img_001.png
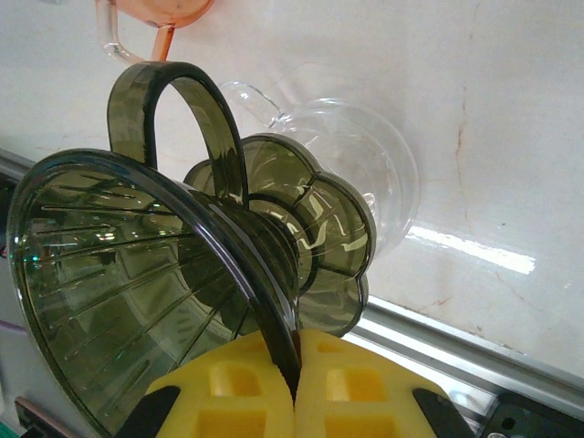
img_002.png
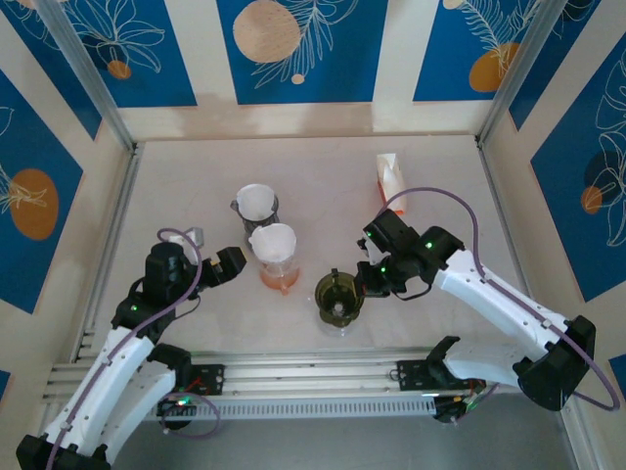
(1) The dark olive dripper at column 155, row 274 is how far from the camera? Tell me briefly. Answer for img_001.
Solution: Maybe 0.140 meters.
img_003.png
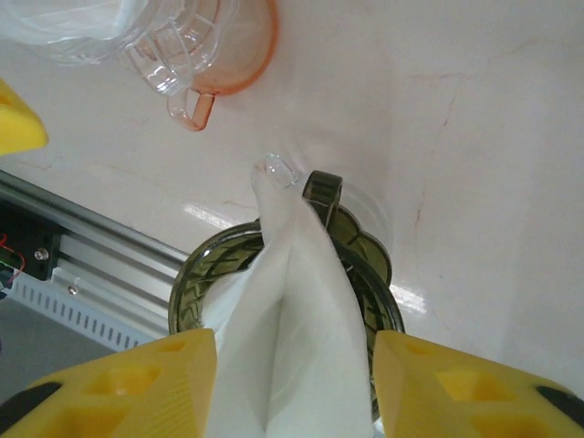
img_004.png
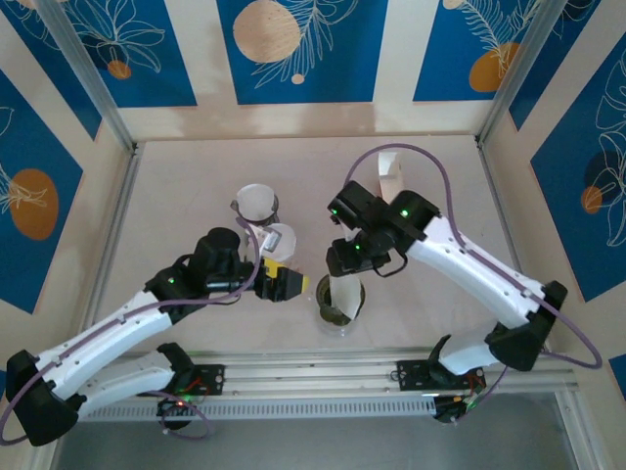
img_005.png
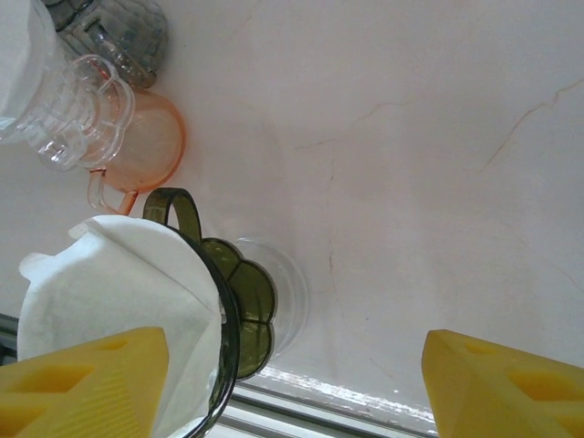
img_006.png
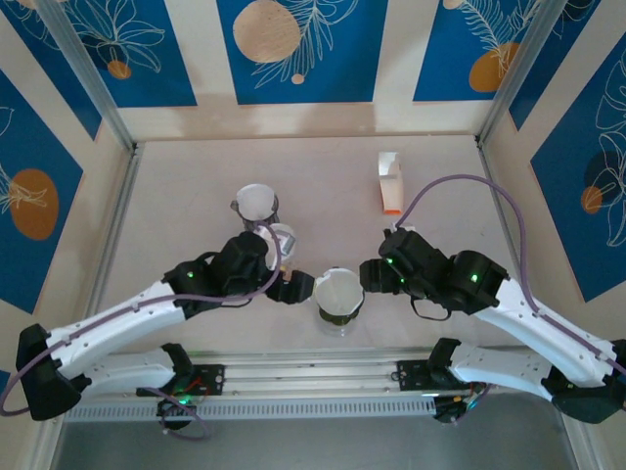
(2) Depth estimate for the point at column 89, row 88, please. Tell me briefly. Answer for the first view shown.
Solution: Close to 0.318 meters.
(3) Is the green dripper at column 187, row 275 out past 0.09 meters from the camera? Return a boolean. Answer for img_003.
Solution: True
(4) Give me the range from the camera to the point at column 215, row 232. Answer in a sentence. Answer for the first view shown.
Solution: The point at column 215, row 232 sits about 0.069 meters away.
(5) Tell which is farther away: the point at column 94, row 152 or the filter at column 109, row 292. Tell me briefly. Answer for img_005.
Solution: the point at column 94, row 152
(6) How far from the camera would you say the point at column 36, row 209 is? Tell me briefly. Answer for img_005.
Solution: Approximately 0.396 meters.
